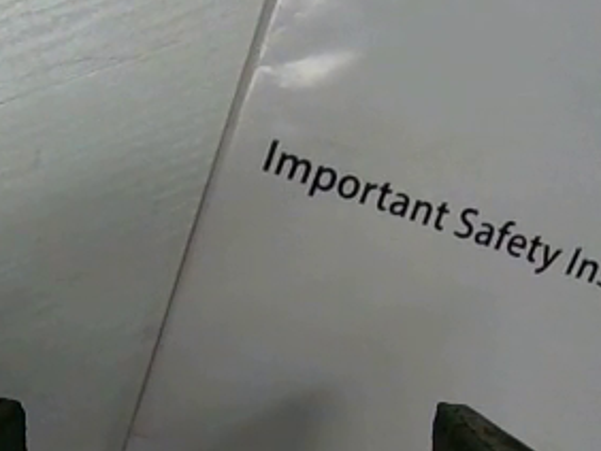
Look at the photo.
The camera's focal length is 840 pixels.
The distance from the camera to the spot at pixel [290, 341] is 19.4 centimeters.
The spot at pixel [365, 277] and the spot at pixel [67, 320] are 6.9 centimeters apart.
The spot at pixel [197, 413] lies at roughly 19.1 centimeters from the camera.
The spot at pixel [582, 179] sits 20.7 centimeters from the camera.
The range from the camera to the spot at pixel [365, 277] is 19.7 centimeters.
